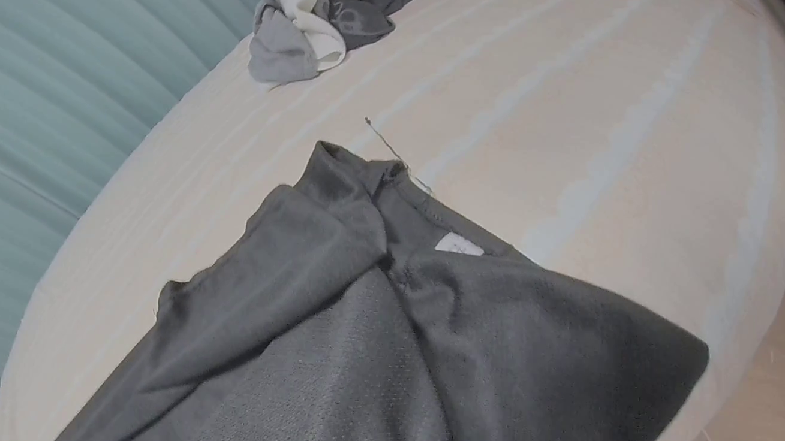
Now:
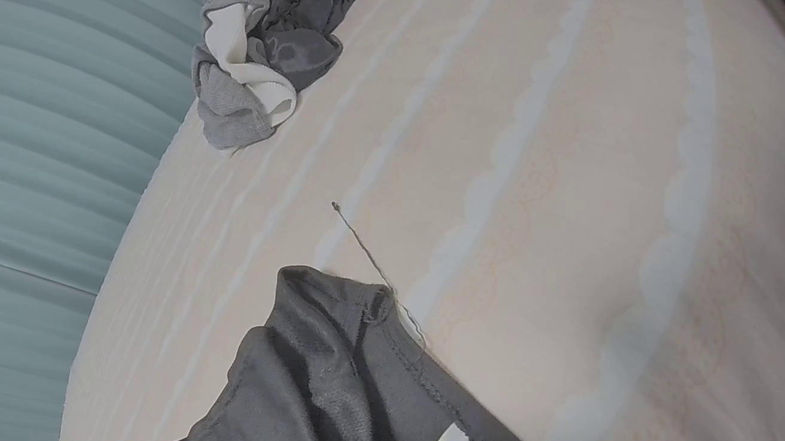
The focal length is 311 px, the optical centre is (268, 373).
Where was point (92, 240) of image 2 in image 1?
[91, 163]
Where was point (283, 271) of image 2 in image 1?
[320, 142]
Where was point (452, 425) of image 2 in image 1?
[450, 233]
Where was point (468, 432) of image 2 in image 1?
[463, 236]
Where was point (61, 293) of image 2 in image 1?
[46, 210]
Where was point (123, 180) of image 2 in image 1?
[138, 112]
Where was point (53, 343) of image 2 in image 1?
[24, 260]
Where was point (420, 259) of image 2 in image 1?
[432, 150]
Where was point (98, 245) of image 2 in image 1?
[95, 170]
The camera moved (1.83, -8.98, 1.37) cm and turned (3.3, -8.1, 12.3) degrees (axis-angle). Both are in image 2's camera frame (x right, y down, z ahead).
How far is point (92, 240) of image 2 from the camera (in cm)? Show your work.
Match in image 1: (91, 163)
Lens distortion: too large to triangulate
Estimated depth ≈ 138.1 cm
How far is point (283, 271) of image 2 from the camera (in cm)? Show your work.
Match in image 1: (320, 142)
Lens distortion: too large to triangulate
Estimated depth ≈ 16.2 cm
